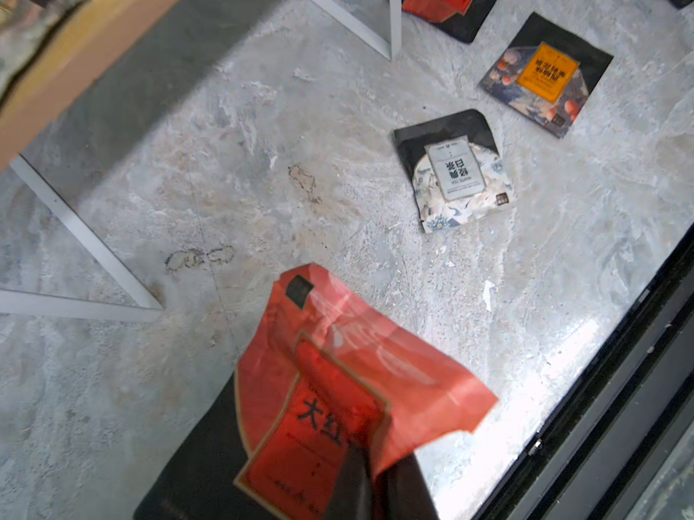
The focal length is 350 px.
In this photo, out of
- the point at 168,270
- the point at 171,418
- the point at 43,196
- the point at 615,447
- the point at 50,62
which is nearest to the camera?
the point at 50,62

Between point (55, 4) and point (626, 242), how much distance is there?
14.08 inches

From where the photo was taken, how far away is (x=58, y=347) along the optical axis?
0.298m

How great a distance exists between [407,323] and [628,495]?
18.5 centimetres

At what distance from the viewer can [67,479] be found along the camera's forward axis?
0.276 meters

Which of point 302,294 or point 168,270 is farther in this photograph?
point 168,270

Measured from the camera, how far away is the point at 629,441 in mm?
223

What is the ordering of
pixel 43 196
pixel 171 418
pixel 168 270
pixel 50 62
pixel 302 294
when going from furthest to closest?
pixel 43 196, pixel 168 270, pixel 171 418, pixel 50 62, pixel 302 294

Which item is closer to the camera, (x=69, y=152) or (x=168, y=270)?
(x=168, y=270)

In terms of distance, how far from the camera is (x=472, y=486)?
0.766 feet

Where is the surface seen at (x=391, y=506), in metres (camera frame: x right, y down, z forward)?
(0.010, 0.049, 0.071)

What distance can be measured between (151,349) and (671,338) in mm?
394

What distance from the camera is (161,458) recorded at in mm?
270

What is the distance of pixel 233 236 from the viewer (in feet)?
0.981

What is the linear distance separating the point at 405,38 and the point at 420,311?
232 mm

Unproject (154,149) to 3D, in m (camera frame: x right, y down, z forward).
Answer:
(-0.167, -0.091, 0.326)

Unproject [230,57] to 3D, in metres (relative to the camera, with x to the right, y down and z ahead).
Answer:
(-0.105, -0.175, 0.337)

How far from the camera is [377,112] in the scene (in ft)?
1.001

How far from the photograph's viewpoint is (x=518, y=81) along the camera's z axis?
290 mm

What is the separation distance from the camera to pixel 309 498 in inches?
3.35

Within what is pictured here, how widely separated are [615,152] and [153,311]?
0.397m

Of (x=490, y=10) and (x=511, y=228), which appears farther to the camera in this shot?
(x=490, y=10)
